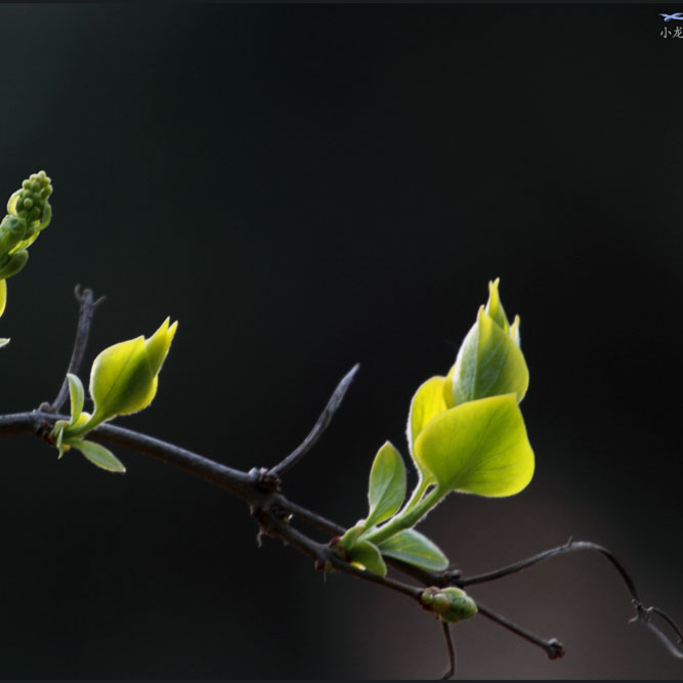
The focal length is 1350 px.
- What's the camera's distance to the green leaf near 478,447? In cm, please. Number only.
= 16.2
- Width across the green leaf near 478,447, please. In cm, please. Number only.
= 1.4
